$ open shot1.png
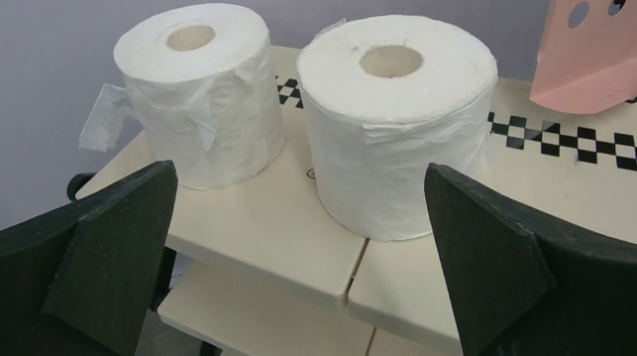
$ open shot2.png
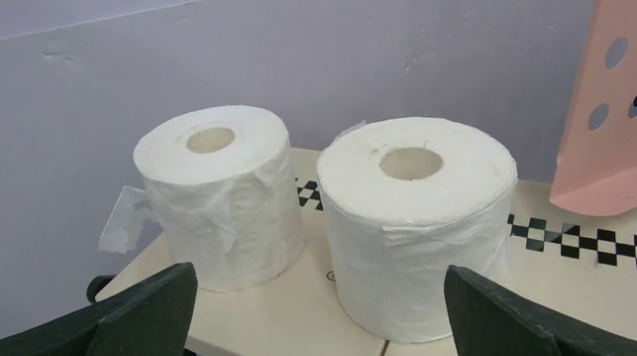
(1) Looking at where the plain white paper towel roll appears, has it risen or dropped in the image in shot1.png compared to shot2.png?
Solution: Risen.
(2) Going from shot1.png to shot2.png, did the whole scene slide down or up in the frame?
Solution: Down.
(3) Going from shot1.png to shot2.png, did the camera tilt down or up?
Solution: Up.
